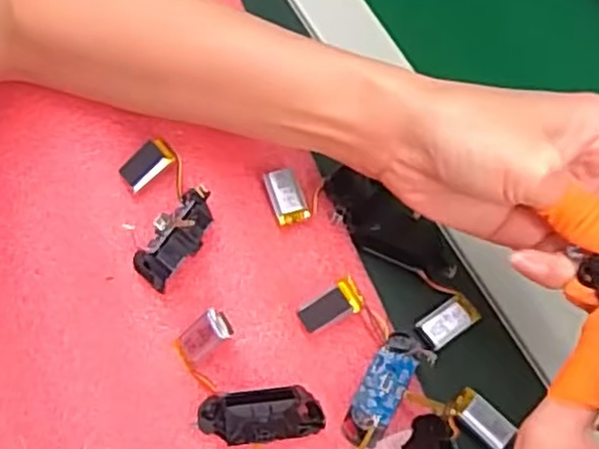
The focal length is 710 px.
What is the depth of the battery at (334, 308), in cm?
34.8
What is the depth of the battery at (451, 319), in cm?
36.3
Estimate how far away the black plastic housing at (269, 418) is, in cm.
33.0
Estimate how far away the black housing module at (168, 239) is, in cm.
36.2
